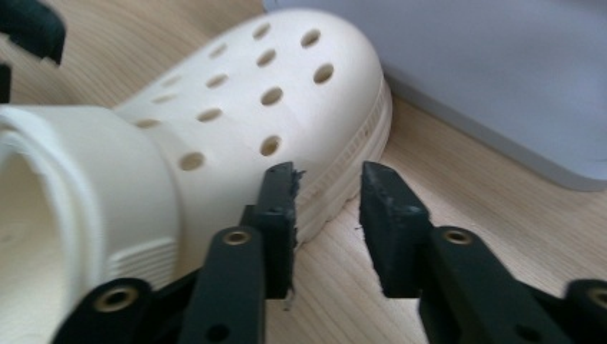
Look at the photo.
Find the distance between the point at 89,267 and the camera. 6.2 cm
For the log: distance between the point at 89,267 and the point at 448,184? 15.2 cm
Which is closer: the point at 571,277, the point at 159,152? the point at 159,152
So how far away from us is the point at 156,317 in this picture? 5.7 cm
